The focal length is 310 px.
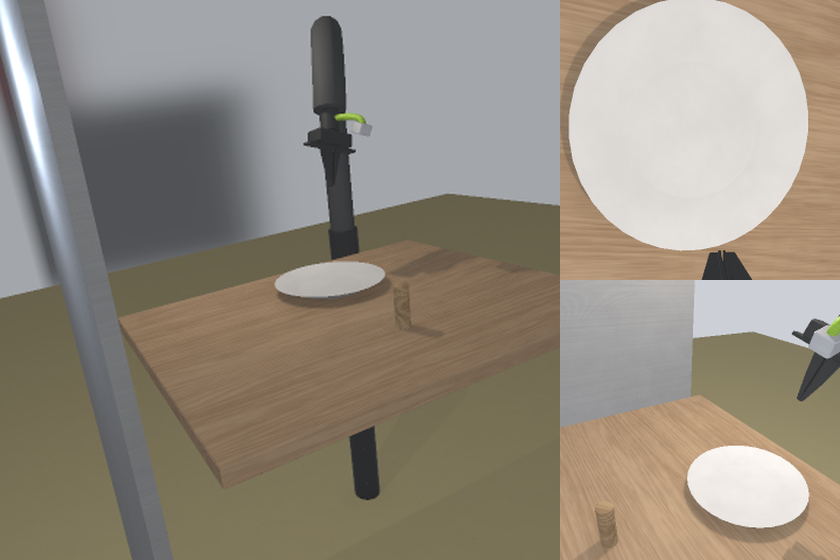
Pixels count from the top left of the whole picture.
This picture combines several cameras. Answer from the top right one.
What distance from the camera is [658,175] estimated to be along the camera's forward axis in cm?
31.8

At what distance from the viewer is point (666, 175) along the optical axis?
0.320m

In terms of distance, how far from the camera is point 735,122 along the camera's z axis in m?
0.339

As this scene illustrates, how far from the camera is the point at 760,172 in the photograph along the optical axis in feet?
1.144

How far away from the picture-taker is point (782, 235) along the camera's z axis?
379 millimetres

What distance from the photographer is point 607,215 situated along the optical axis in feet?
0.938

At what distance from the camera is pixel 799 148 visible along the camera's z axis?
1.139 ft

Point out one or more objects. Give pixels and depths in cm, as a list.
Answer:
- plate [688, 123]: 32.3 cm
